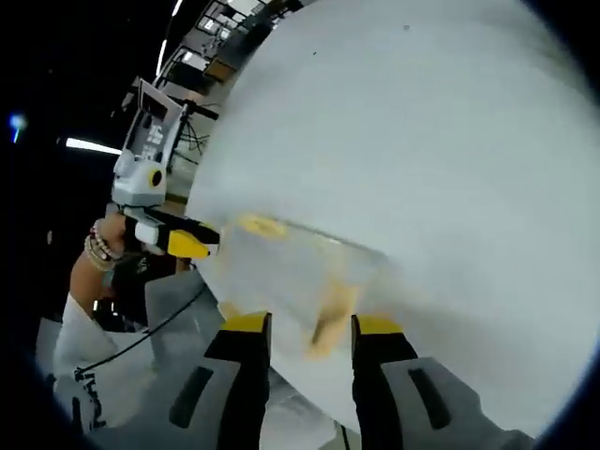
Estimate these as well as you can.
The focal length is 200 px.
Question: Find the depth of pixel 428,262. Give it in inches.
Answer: 5.9 in

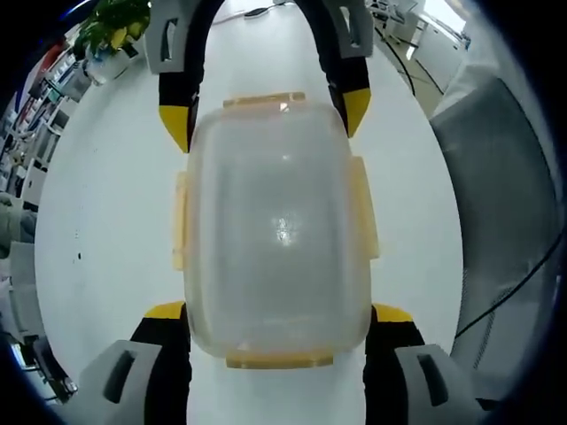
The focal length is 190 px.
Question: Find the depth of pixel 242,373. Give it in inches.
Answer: 5.6 in

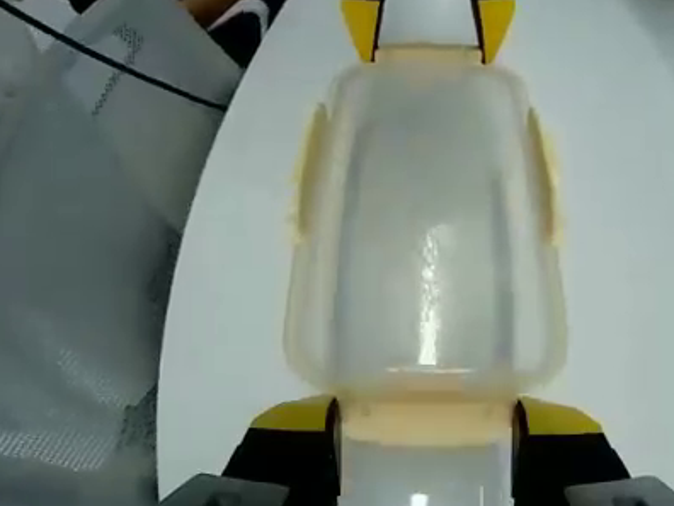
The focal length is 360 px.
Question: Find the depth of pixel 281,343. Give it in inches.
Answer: 9.0 in

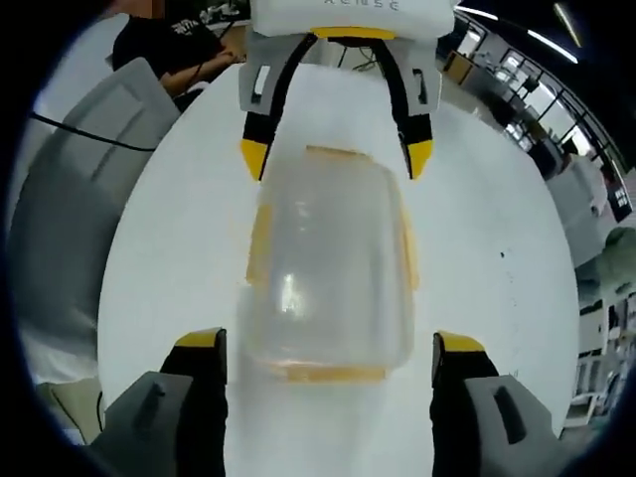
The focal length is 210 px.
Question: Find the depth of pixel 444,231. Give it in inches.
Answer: 10.1 in

